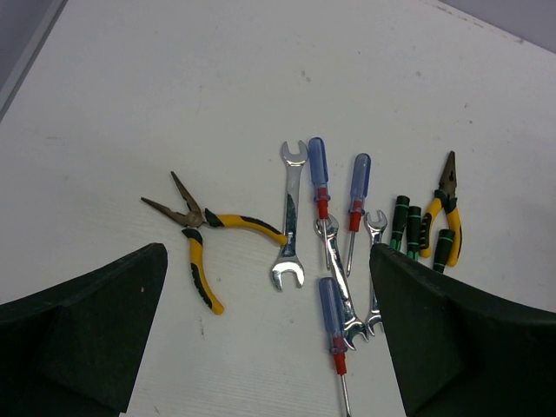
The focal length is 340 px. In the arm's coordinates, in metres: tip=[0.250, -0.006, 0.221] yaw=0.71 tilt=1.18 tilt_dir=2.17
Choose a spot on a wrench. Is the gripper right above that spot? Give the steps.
Wrench: pixel (288, 262)
Spot straight below the gripper: (222, 285)
Offset right in the picture ≈ 0.073 m
Offset up in the picture ≈ 0.025 m
Picture right, in the arm's axes = (cos(yaw), sin(yaw)) = (cos(0.71), sin(0.71)) = (0.758, 0.652)
Picture up, in the arm's axes = (-sin(yaw), cos(yaw)) = (-0.652, 0.758)
Move = offset right × picture right + offset up × picture up = 0.073 × (0.758, 0.652) + 0.025 × (-0.652, 0.758) = (0.039, 0.067) m
New position = tip + move = (0.250, -0.006) + (0.039, 0.067) = (0.289, 0.061) m
Distance to move = √(0.039² + 0.067²) = 0.078 m
Lined up (within 0.02 m)? 0.078 ≥ 0.02, so no
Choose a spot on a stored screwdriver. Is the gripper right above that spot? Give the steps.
Stored screwdriver: pixel (361, 167)
Spot straight below the gripper: (222, 285)
Offset right in the picture ≈ 0.168 m
Offset up in the picture ≈ 0.147 m
Picture right, in the arm's axes = (cos(yaw), sin(yaw)) = (cos(0.71), sin(0.71)) = (0.758, 0.652)
Picture up, in the arm's axes = (-sin(yaw), cos(yaw)) = (-0.652, 0.758)
Move = offset right × picture right + offset up × picture up = 0.168 × (0.758, 0.652) + 0.147 × (-0.652, 0.758) = (0.032, 0.221) m
New position = tip + move = (0.250, -0.006) + (0.032, 0.221) = (0.282, 0.215) m
Distance to move = √(0.032² + 0.221²) = 0.223 m
Lined up (within 0.02 m)? 0.223 ≥ 0.02, so no
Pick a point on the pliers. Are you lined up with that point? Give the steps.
Pliers: pixel (192, 221)
Spot straight below the gripper: (222, 285)
Offset right in the picture ≈ -0.035 m
Offset up in the picture ≈ 0.065 m
Picture right, in the arm's axes = (cos(yaw), sin(yaw)) = (cos(0.71), sin(0.71)) = (0.758, 0.652)
Picture up, in the arm's axes = (-sin(yaw), cos(yaw)) = (-0.652, 0.758)
Move = offset right × picture right + offset up × picture up = -0.035 × (0.758, 0.652) + 0.065 × (-0.652, 0.758) = (-0.069, 0.026) m
New position = tip + move = (0.250, -0.006) + (-0.069, 0.026) = (0.181, 0.020) m
Distance to move = √((-0.069)² + 0.026²) = 0.074 m
Lined up (within 0.02 m)? 0.074 ≥ 0.02, so no
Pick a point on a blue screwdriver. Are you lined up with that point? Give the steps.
Blue screwdriver: pixel (333, 312)
Spot straight below the gripper: (222, 285)
Offset right in the picture ≈ 0.121 m
Offset up in the picture ≈ -0.028 m
Picture right, in the arm's axes = (cos(yaw), sin(yaw)) = (cos(0.71), sin(0.71)) = (0.758, 0.652)
Picture up, in the arm's axes = (-sin(yaw), cos(yaw)) = (-0.652, 0.758)
Move = offset right × picture right + offset up × picture up = 0.121 × (0.758, 0.652) + (-0.028) × (-0.652, 0.758) = (0.110, 0.058) m
New position = tip + move = (0.250, -0.006) + (0.110, 0.058) = (0.360, 0.052) m
Distance to move = √(0.110² + 0.058²) = 0.124 m
Lined up (within 0.02 m)? 0.124 ≥ 0.02, so no
